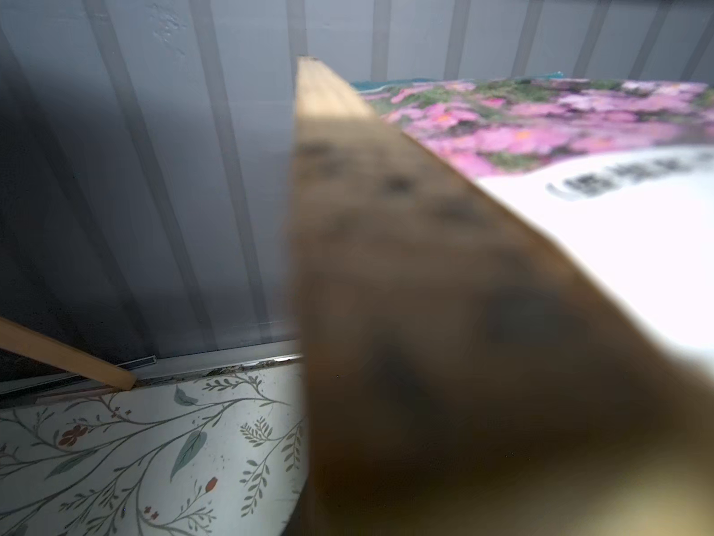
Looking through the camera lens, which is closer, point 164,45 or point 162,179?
point 164,45

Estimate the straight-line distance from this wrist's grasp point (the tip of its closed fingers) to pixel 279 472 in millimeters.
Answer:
152

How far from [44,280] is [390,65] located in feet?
0.999

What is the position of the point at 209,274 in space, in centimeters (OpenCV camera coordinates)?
(-13.0, 0.5, 26.5)

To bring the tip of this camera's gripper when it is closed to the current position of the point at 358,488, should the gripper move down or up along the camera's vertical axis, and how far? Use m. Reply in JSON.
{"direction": "up", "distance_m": 0.021}

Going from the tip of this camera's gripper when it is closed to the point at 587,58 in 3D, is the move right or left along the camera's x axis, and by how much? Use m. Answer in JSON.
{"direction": "right", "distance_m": 0.186}

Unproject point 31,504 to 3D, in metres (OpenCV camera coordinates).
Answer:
(-0.209, 0.142, 0.193)

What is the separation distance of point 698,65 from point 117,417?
1.868 ft

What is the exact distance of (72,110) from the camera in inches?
7.25

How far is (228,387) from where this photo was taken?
0.850 feet

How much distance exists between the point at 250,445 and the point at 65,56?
25.7 centimetres

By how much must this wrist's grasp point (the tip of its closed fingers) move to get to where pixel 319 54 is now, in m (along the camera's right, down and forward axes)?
(-0.025, -0.183, 0.103)

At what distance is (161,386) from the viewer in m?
0.264

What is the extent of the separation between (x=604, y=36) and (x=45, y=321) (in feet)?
1.651

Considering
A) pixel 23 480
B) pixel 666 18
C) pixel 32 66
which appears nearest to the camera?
pixel 32 66

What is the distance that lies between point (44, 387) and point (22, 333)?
9.9cm

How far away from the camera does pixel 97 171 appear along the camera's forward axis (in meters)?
0.204

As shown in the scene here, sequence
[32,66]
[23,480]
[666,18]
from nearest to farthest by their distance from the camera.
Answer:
[32,66], [23,480], [666,18]

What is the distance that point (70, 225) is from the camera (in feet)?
0.717

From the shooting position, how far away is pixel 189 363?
0.959ft

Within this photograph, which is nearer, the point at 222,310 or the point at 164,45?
the point at 164,45

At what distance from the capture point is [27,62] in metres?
0.168

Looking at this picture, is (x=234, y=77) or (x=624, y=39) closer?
(x=234, y=77)

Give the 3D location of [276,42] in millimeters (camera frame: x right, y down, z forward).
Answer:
(-51, -134, 189)

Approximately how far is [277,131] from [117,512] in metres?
0.258

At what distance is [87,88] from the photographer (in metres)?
0.180

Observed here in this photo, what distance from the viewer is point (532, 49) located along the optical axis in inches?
8.99
